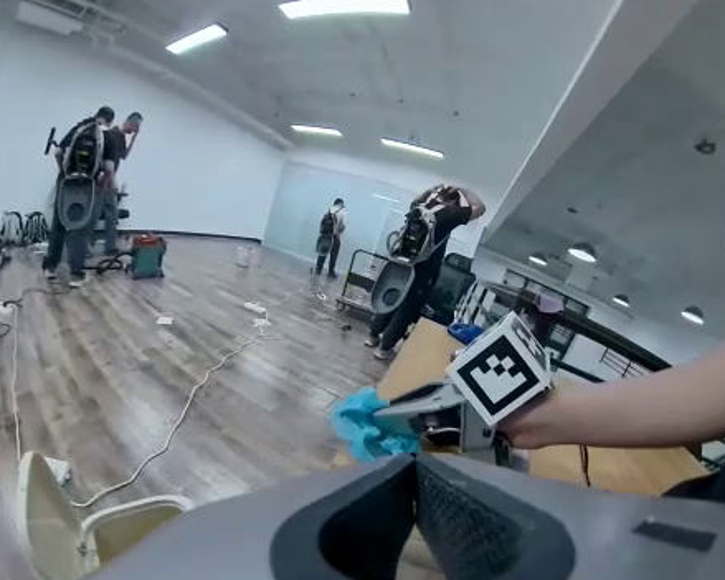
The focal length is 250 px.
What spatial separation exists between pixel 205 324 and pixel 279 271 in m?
2.424

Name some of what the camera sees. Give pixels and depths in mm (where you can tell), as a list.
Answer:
- bin (81, 524)
- trash (365, 425): 246 mm

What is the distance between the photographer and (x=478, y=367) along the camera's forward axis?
0.186m

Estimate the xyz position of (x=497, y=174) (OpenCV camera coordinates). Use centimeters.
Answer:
(267.5, -248.1, 455.3)

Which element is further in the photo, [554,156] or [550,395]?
[554,156]

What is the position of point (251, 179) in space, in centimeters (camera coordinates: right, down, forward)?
(-260.4, -261.0, 564.9)

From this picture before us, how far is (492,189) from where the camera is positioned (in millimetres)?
4614

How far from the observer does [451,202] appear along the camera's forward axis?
186.2 cm

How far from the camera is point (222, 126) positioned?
175.91 inches

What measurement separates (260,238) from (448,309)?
5636mm

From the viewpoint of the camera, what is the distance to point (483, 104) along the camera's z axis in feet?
10.444

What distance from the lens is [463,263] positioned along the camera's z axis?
257.6 centimetres

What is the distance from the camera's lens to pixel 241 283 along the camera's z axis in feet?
10.126

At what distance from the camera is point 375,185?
5.418 meters

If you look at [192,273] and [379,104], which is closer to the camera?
[192,273]

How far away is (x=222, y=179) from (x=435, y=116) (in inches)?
171.57

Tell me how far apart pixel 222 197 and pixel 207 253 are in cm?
185.9
